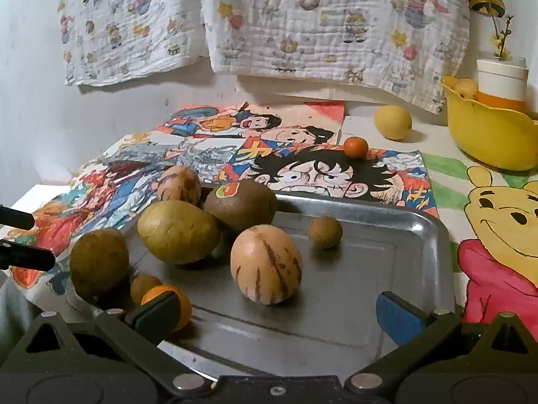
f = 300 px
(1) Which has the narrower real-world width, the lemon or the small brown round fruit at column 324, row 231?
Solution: small brown round fruit
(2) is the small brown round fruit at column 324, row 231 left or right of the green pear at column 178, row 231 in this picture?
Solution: right
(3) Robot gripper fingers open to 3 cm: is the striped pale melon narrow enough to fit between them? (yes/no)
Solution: no
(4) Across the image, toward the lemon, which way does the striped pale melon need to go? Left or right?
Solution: right
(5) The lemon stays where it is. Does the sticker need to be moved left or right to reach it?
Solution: right
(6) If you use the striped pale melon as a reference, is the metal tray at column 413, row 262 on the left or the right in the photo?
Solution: right
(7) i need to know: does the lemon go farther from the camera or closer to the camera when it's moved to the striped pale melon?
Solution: closer
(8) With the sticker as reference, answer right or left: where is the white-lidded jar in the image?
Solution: right
